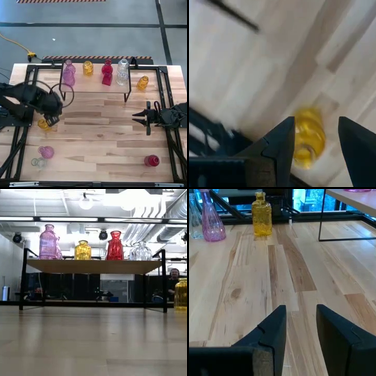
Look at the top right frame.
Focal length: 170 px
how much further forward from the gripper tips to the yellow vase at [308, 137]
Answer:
13.0cm
